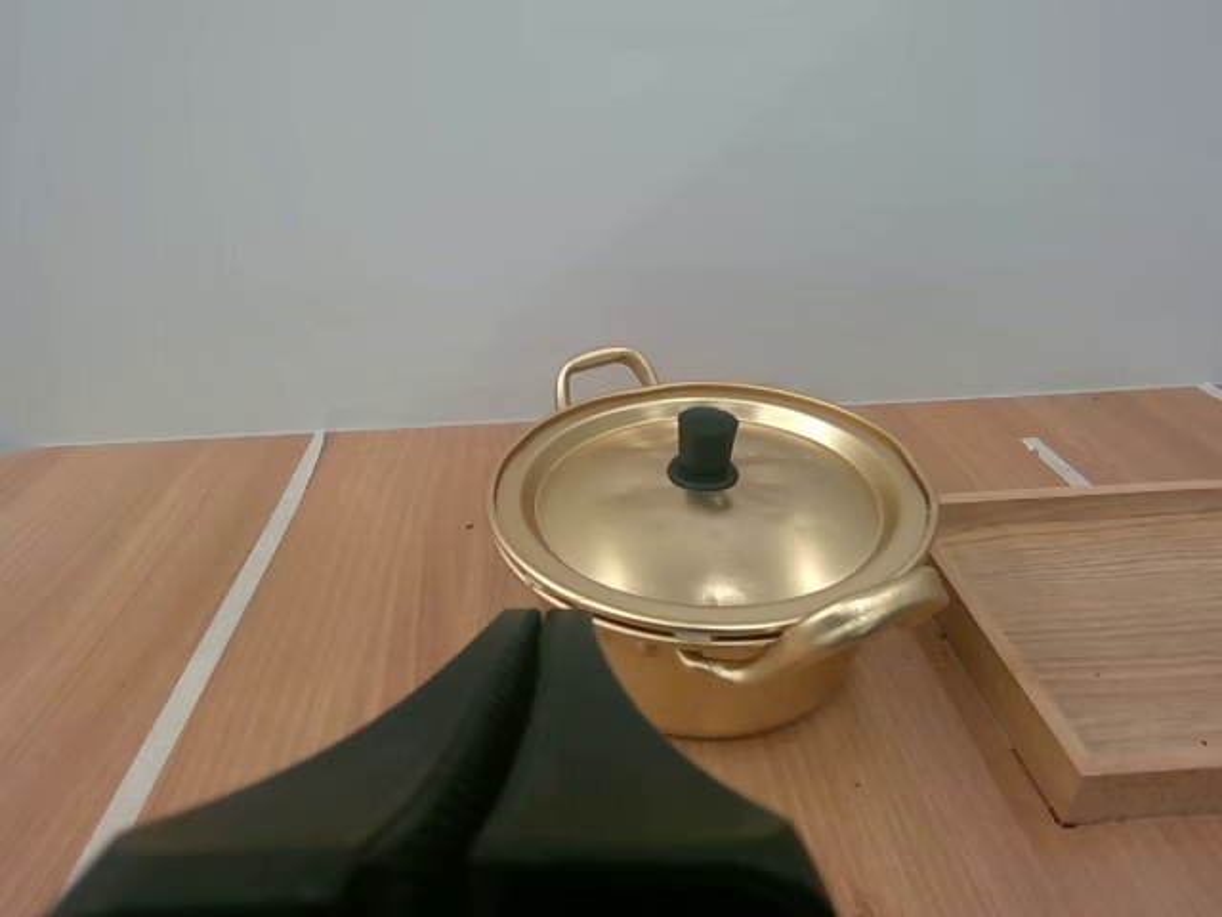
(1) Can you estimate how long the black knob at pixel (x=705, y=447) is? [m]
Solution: 0.032 m.
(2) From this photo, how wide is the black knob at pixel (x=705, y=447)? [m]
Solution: 0.020 m.
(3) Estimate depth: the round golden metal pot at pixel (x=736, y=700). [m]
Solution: 0.251 m.
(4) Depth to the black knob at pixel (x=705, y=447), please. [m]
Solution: 0.274 m.
